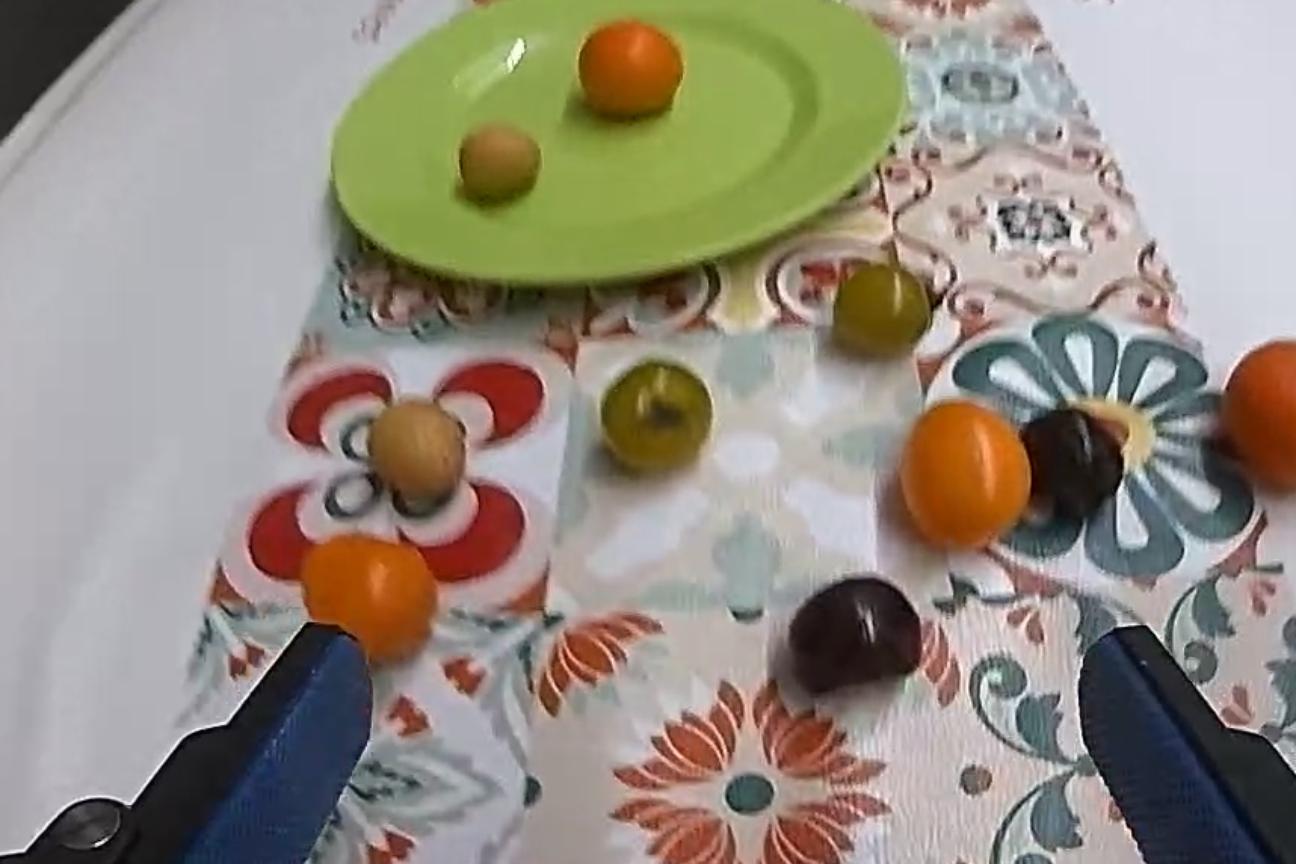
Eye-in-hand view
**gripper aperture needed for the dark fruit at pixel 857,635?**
2.8 centimetres

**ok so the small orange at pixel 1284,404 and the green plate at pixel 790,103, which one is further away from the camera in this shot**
the green plate

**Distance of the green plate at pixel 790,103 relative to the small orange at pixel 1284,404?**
21.3 centimetres

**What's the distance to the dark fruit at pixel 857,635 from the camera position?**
18.8 centimetres

